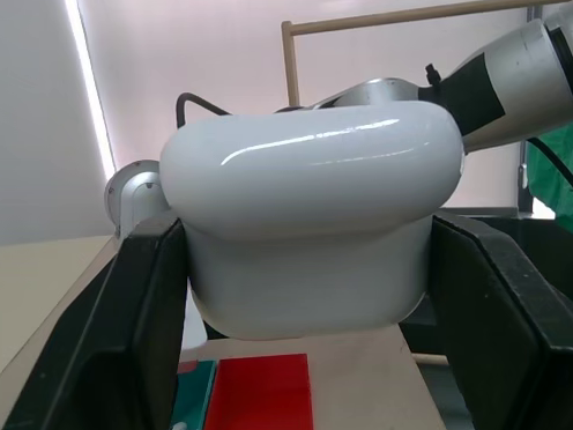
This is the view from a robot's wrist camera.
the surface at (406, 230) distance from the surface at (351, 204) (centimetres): 1.8
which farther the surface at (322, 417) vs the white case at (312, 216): surface at (322, 417)
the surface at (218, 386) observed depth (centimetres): 34.4
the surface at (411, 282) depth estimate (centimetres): 9.6
